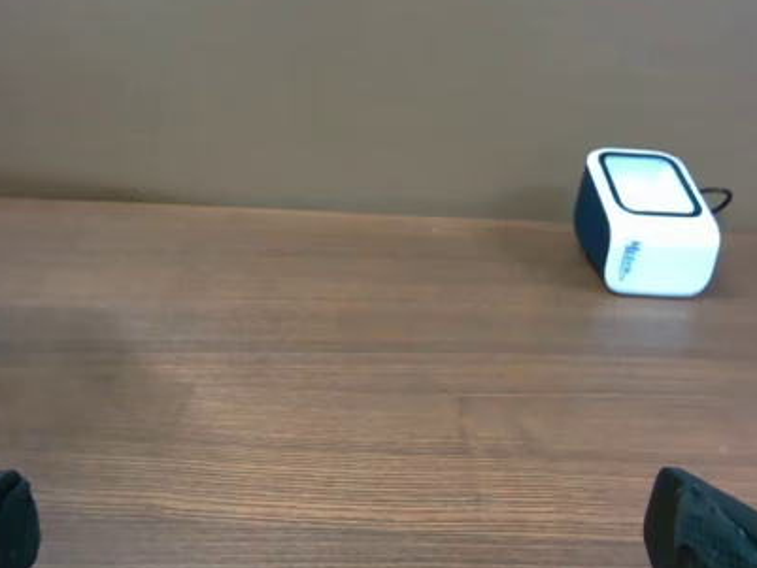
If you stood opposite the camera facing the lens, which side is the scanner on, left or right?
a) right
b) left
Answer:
b
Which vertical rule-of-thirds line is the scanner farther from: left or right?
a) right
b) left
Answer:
b
